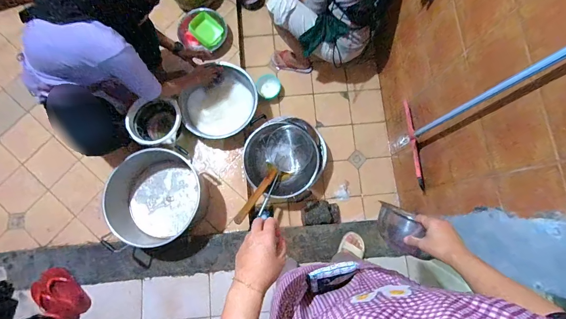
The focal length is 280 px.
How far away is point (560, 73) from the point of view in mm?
625

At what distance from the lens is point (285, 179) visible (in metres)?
1.429

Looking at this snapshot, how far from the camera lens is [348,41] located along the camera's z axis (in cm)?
135.2

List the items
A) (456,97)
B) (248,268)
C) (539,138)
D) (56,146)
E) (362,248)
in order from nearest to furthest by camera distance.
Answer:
(248,268), (539,138), (456,97), (362,248), (56,146)

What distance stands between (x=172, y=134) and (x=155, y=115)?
21.2 cm

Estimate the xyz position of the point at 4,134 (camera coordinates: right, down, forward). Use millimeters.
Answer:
(-1499, -135, 1498)

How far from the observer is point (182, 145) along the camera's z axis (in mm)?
1425

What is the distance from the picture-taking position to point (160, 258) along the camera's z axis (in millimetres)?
1288

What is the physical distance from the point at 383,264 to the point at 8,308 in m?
1.675

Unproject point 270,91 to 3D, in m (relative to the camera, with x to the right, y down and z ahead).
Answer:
(-0.075, -0.401, 1.631)

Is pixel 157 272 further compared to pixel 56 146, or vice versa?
pixel 56 146

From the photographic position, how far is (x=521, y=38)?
717 millimetres

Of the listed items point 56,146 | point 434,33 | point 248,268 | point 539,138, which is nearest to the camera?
point 248,268

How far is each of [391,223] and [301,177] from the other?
788mm

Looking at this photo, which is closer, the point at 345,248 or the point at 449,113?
the point at 449,113

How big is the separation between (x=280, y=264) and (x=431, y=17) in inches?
47.03

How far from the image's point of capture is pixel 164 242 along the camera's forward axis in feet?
4.243

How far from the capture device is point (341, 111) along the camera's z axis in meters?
1.639

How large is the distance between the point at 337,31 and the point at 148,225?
1.261 m

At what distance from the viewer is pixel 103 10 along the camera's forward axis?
3.327 ft

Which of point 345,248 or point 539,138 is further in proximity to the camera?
point 345,248

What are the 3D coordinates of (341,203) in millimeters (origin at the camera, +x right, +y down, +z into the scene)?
(320, 242, 1523)

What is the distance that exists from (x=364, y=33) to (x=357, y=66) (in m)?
0.327
